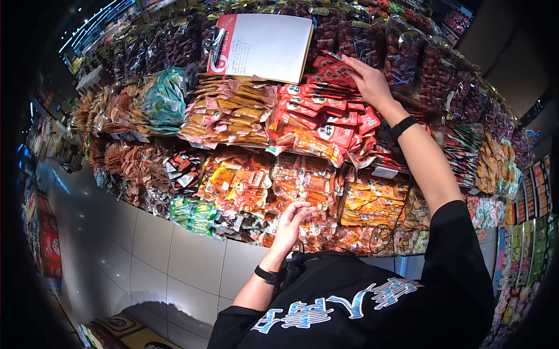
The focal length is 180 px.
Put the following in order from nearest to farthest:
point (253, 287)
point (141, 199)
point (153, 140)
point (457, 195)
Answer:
point (457, 195) → point (253, 287) → point (153, 140) → point (141, 199)

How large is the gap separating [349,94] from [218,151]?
0.533 meters

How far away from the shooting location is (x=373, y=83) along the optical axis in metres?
0.330

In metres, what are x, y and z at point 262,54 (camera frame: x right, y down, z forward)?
(-0.080, -0.337, 0.420)

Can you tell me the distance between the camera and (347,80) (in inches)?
16.69

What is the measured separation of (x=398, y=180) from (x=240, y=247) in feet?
4.399

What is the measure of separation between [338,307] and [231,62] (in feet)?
2.071

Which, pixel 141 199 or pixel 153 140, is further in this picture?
pixel 141 199

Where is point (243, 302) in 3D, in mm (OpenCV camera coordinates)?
(-113, 310, 335)

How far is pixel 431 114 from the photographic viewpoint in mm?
521

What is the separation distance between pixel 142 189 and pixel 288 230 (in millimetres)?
1128

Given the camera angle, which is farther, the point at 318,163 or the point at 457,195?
the point at 318,163

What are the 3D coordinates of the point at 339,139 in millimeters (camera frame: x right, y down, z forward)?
(129, -91, 460)

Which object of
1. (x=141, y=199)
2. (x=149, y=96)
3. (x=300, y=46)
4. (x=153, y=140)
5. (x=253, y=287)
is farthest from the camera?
(x=141, y=199)

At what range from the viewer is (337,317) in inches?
7.44

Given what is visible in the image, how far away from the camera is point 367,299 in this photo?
0.697ft

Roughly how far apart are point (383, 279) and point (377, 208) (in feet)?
1.473

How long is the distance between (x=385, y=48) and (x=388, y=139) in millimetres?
312

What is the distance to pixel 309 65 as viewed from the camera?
0.484 m

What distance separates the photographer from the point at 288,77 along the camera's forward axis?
1.465 ft

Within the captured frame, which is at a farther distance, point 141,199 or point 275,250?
point 141,199

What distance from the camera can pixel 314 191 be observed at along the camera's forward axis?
2.291ft

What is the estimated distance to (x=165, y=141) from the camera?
27.32 inches
